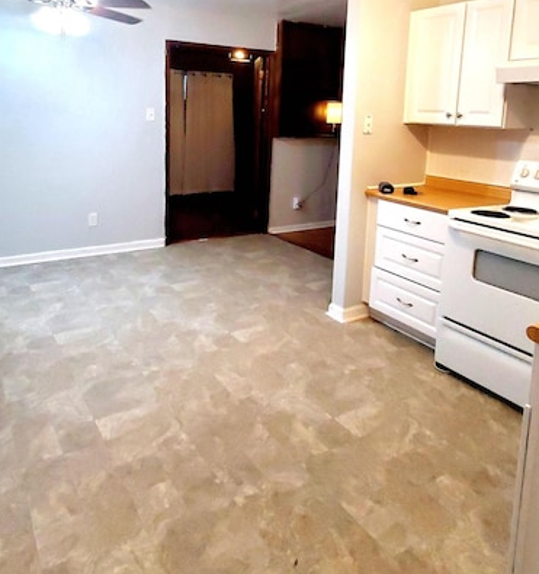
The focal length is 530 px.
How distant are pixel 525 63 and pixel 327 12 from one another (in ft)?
9.50

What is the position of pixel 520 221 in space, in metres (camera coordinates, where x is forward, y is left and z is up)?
(2.74, -1.24, 0.33)

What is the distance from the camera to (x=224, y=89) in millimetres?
7361

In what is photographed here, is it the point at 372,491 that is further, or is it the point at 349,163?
the point at 349,163

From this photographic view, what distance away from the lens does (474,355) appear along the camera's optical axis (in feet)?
9.41

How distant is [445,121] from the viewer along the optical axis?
3.36 metres

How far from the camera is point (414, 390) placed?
2.85 m

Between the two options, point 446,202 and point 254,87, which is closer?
point 446,202

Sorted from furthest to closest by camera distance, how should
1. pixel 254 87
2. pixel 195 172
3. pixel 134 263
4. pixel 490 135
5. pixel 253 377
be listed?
pixel 195 172 → pixel 254 87 → pixel 134 263 → pixel 490 135 → pixel 253 377

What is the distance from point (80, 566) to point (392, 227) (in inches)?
102

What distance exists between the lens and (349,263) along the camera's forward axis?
368cm

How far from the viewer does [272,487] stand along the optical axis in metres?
2.07

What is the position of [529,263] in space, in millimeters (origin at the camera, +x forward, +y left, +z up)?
(2568, -1200, 111)

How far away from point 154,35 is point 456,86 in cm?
297

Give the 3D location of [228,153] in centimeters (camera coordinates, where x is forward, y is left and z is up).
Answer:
(759, 60, 192)

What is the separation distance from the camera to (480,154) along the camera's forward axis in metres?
3.55

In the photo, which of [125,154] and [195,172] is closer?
[125,154]

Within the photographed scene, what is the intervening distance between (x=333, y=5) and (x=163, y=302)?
3.15 metres

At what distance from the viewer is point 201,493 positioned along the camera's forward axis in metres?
2.02

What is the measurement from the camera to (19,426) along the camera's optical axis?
2.37 metres

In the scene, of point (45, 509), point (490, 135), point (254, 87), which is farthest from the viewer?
point (254, 87)

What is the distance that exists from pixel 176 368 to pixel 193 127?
5.12 m

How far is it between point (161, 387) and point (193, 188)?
17.1ft
